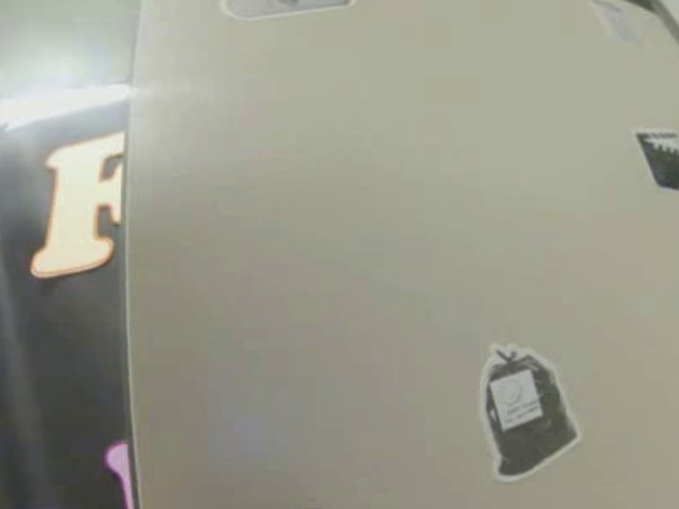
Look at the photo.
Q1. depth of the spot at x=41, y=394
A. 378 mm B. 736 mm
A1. B

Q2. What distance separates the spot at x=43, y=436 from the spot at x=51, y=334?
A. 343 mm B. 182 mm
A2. B

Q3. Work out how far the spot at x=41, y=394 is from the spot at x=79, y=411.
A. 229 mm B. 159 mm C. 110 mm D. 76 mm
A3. D

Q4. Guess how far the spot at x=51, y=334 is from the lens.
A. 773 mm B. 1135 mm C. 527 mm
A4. A

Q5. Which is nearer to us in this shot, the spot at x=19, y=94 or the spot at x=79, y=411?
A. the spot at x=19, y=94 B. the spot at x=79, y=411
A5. B

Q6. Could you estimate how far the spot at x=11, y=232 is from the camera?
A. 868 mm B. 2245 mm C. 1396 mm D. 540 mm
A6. A

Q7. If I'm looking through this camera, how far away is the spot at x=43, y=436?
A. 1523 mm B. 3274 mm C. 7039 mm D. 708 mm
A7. D

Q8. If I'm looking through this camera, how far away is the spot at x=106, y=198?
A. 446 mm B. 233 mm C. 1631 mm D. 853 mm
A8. D

